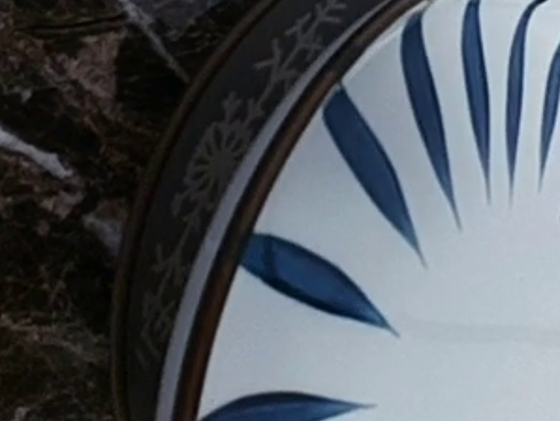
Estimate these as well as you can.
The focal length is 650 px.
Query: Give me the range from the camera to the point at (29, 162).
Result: 13.1 centimetres
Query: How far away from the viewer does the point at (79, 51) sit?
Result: 13.2 centimetres
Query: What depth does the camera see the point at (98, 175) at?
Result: 13.8 centimetres
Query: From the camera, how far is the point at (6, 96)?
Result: 12.7 centimetres
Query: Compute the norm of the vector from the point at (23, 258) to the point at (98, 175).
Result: 2.4 centimetres
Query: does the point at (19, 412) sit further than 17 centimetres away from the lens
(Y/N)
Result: N
